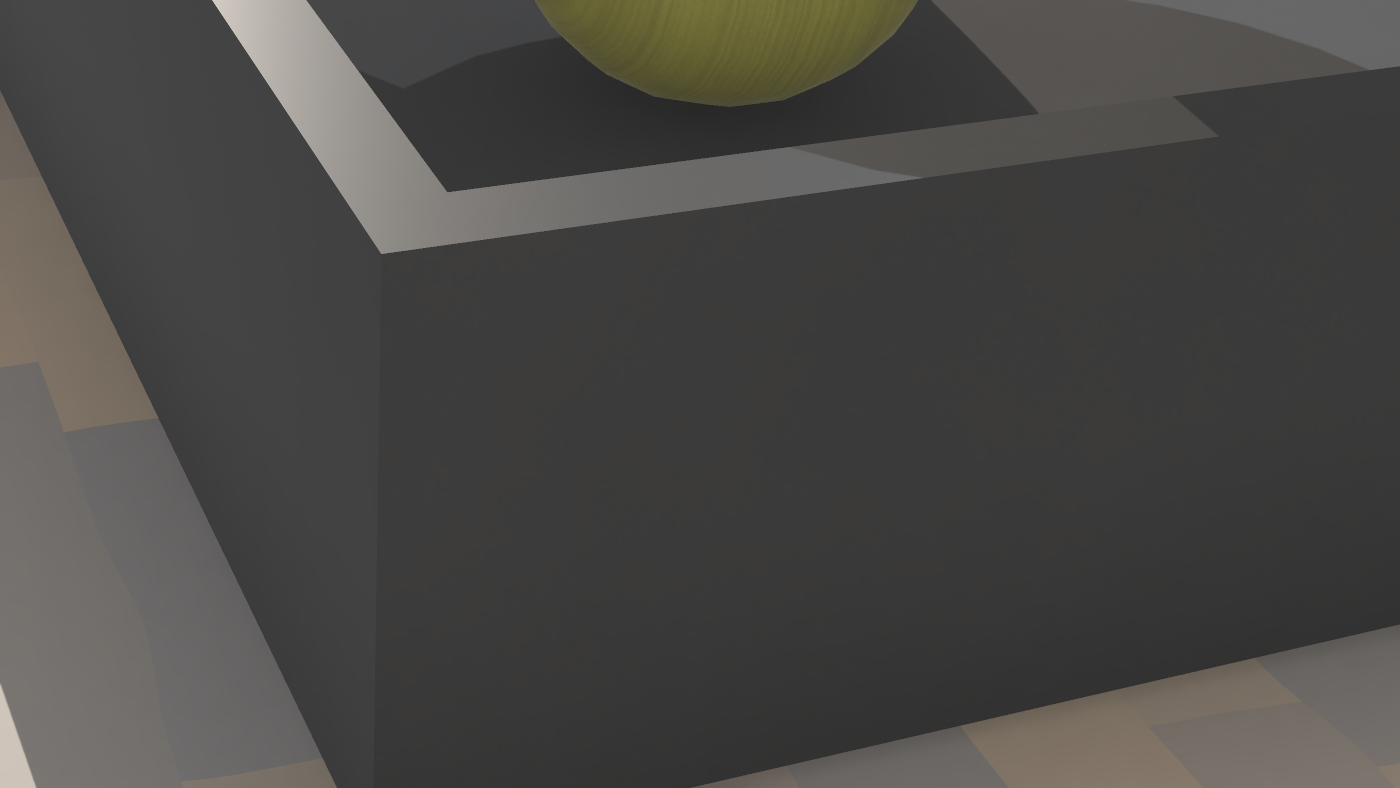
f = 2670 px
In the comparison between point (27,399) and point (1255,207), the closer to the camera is point (1255,207).
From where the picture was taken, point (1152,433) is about 0.304 m away.
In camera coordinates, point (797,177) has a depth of 0.269 m.
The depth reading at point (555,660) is 0.284 m.
